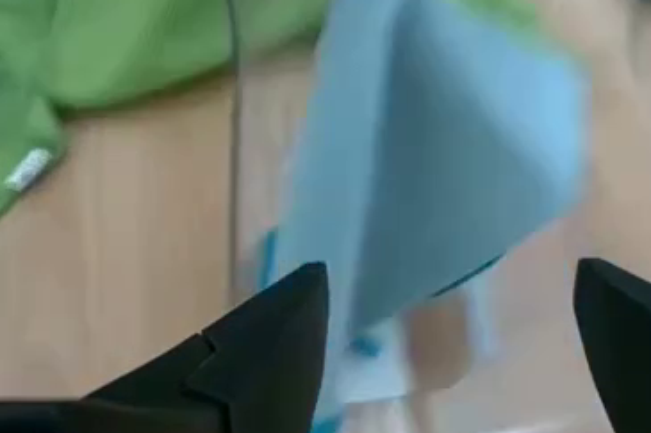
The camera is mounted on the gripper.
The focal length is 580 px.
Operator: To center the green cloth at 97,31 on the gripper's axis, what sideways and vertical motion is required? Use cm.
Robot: left: 16.4 centimetres and up: 2.6 centimetres
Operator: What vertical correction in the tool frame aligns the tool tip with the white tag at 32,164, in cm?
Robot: down: 3.0 centimetres
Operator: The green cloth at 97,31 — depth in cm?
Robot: about 29.3 centimetres
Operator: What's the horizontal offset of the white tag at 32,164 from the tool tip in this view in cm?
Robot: left: 18.1 centimetres
